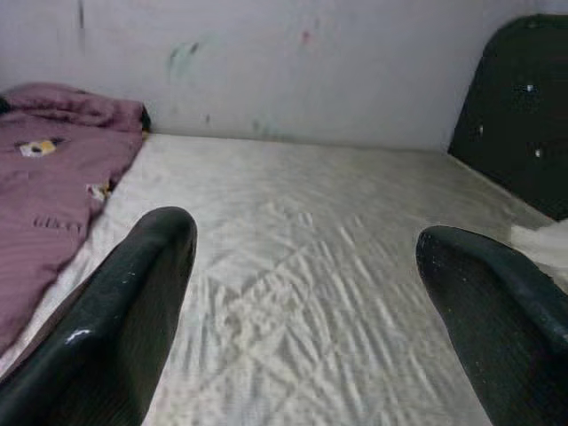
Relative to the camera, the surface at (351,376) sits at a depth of 533 millimetres.
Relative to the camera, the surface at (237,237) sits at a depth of 814 millimetres.
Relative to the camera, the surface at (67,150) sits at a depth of 1020 millimetres.
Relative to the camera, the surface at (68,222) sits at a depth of 750 millimetres.
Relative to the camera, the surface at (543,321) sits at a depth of 61 millimetres.
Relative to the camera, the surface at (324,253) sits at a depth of 800 millimetres.
